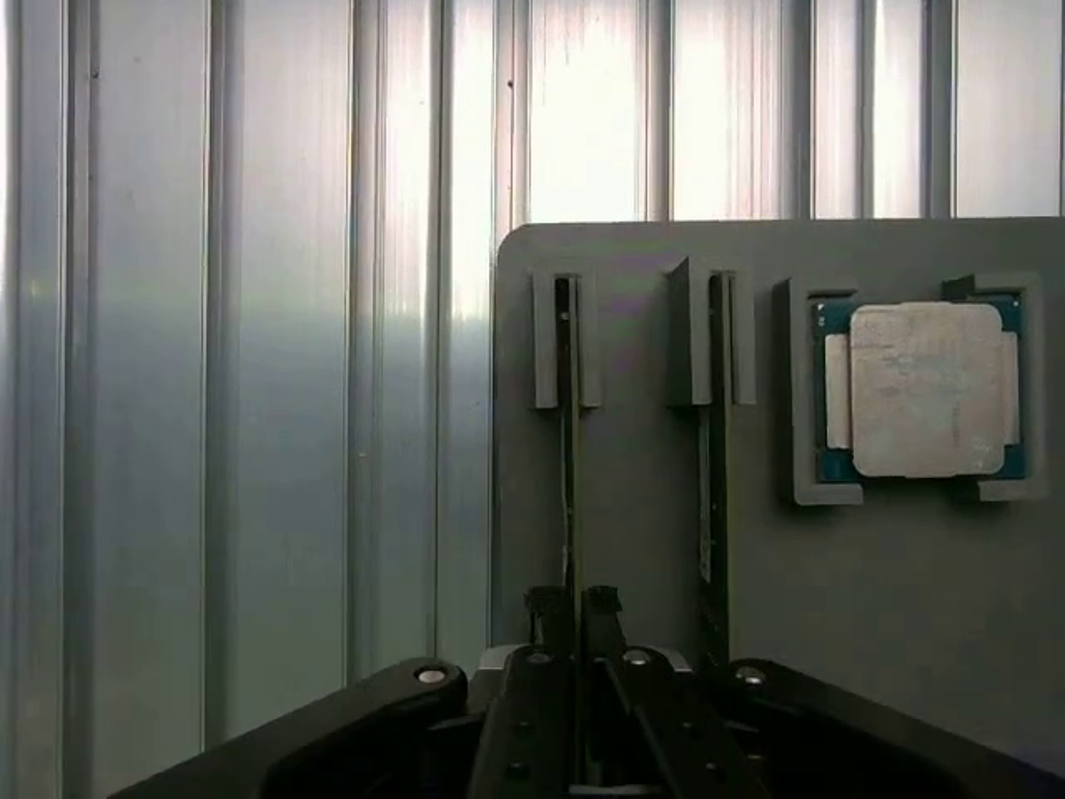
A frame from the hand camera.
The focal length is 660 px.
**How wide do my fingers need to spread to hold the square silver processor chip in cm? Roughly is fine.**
4 centimeters

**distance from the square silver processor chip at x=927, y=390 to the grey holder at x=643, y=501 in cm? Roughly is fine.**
8 centimeters

